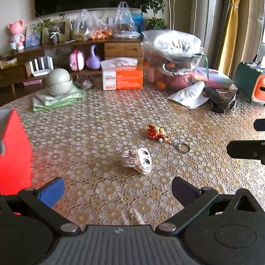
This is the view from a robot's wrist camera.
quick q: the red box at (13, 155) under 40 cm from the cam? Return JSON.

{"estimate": true}

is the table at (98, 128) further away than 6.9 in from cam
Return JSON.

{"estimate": true}

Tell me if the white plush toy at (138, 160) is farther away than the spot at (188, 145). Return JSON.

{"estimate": false}

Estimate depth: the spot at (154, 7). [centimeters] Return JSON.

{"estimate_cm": 133.4}

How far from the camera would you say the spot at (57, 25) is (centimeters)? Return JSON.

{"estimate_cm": 143.8}

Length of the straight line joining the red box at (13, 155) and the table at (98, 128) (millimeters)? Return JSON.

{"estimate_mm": 211}

